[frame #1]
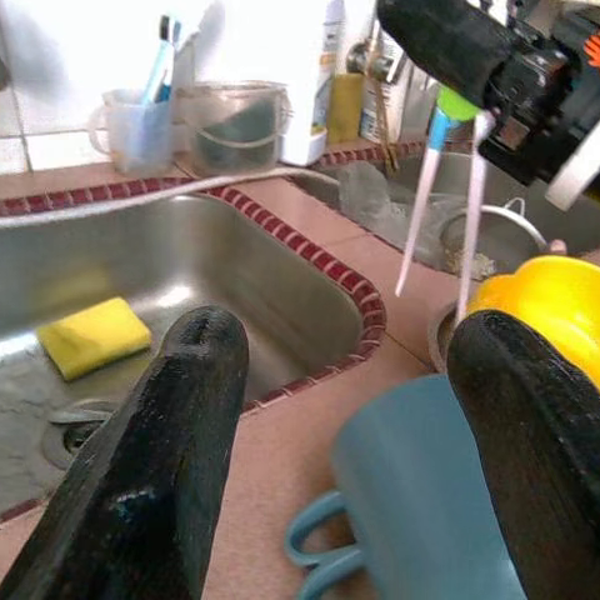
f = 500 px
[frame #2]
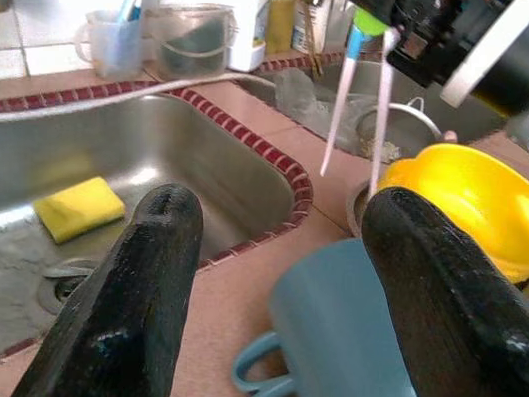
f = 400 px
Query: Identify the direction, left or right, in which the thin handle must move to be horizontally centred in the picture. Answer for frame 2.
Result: right
